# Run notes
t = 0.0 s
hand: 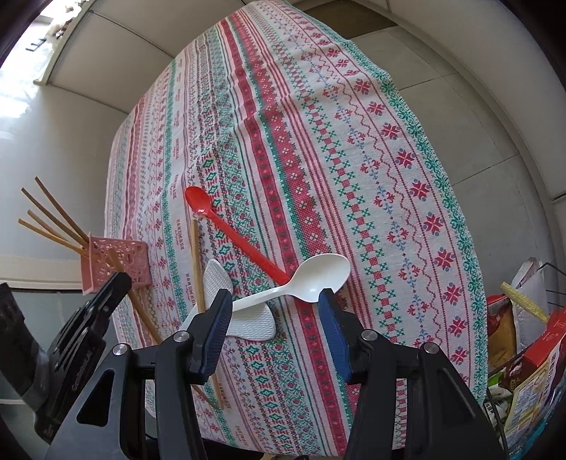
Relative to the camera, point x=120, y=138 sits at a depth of 17.0 in.
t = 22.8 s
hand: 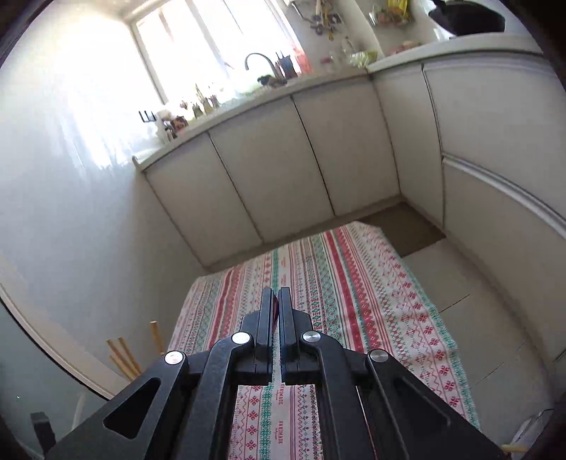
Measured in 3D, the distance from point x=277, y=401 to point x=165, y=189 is 40.9 in.
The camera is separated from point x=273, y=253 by 25.3 in.
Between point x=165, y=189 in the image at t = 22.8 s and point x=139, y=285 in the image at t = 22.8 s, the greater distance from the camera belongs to point x=165, y=189 in the image at t = 22.8 s.
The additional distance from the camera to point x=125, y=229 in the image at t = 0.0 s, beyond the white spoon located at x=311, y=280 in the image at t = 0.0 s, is 6.6 in.
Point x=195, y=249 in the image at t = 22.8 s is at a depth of 46.6 in.
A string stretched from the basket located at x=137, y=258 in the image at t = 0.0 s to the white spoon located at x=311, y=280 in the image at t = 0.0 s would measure 10.1 in.
